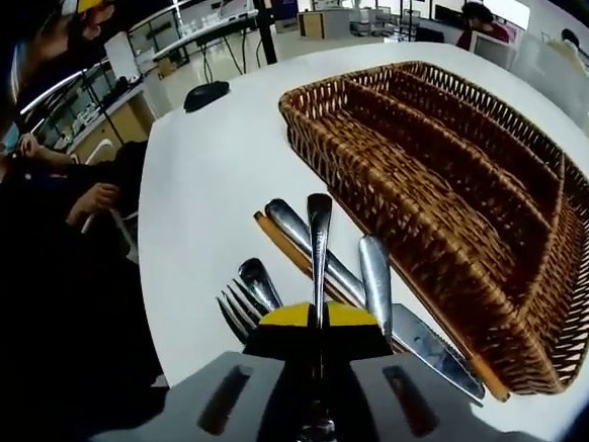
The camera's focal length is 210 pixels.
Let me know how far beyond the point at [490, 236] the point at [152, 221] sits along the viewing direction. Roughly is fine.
about 0.09 m
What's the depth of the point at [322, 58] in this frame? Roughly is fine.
about 0.40 m
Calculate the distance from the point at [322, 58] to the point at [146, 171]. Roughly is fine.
about 0.45 m
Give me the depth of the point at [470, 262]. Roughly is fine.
about 0.07 m
